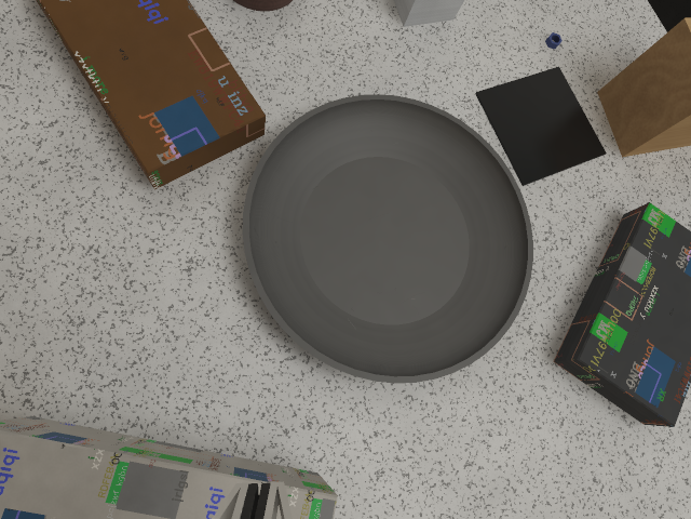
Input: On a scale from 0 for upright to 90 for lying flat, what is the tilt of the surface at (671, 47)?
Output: Around 0 degrees.
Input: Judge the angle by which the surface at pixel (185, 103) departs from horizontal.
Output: Around 0 degrees.
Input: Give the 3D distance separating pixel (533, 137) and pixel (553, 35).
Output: Around 8.7 centimeters.
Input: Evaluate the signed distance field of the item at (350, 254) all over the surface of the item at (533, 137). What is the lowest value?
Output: Around 2.4 centimeters.
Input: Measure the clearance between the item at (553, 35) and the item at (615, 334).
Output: Around 13.2 centimeters.
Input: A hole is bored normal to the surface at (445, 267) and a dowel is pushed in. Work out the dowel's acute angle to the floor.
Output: Around 90 degrees.
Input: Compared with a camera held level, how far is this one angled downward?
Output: Around 72 degrees.
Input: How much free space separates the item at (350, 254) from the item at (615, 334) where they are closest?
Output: Around 4.1 centimeters.
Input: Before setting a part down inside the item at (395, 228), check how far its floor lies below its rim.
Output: Around 1.8 centimeters.
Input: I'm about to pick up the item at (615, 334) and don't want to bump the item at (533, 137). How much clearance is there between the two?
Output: Around 4.4 centimeters.
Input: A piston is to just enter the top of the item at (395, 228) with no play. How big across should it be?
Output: Around 16.6 centimeters.
